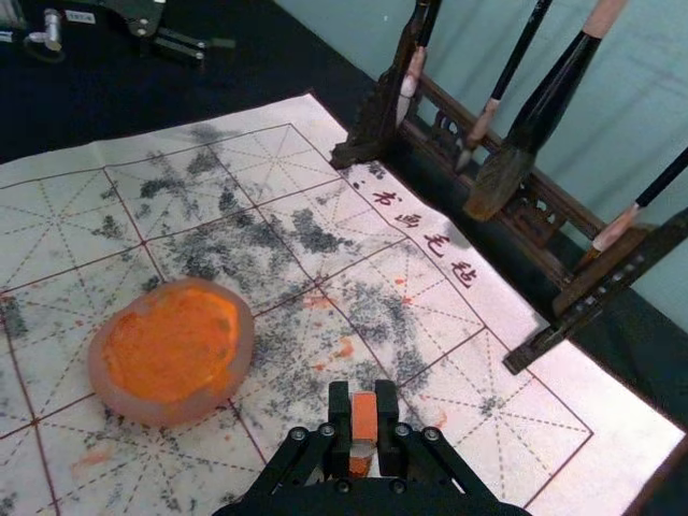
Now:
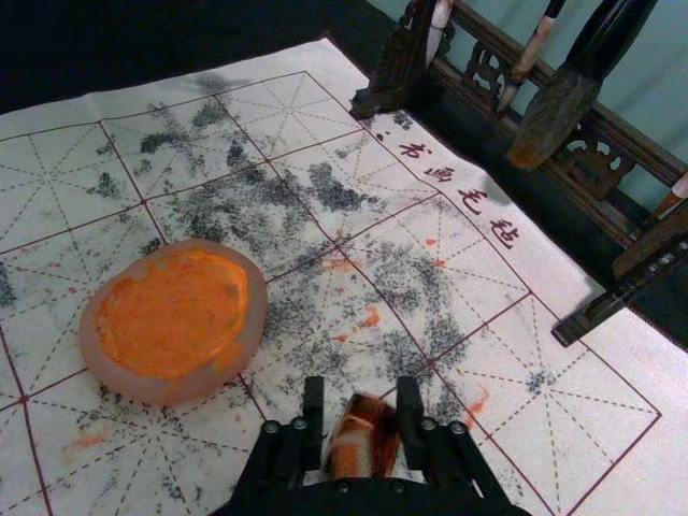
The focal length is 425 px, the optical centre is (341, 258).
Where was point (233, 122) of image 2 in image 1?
[225, 170]
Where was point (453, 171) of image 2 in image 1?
[420, 218]
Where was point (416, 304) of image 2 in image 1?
[385, 337]
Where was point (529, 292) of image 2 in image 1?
[484, 327]
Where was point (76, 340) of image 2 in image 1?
[84, 368]
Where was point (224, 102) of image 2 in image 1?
[216, 151]
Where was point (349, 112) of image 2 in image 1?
[329, 162]
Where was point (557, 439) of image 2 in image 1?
[504, 455]
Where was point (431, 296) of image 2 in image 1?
[398, 329]
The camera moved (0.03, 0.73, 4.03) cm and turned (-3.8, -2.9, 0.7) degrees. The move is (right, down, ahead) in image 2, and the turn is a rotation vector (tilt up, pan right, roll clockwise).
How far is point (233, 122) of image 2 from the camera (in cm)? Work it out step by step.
Match in image 1: (225, 170)
Lens distortion: small
With the camera's turn undone = (225, 170) rotated by (3.8, 2.9, -0.7) degrees = (245, 143)
Parallax in y = 143 - 122 = 21 px
Pixels from centre = 143 - 258 = -115 px
Depth = (focal length × move down - pixels from centre × move ahead) / parallax = (425 × 0.73 - (-115) × 4.03) / 21 = (310.25 - (-463.45)) / 21 = 773.7 / 21 = 36.8 cm
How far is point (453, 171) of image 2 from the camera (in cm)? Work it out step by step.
Match in image 1: (420, 218)
Lens distortion: small
With the camera's turn undone = (420, 218) rotated by (3.8, 2.9, -0.7) degrees = (443, 188)
Parallax in y = 188 - 171 = 17 px
Pixels from centre = 188 - 258 = -70 px
Depth = (focal length × move down - pixels from centre × move ahead) / parallax = (425 × 0.73 - (-70) × 4.03) / 17 = (310.25 - (-282.1)) / 17 = 592.35 / 17 = 34.8 cm
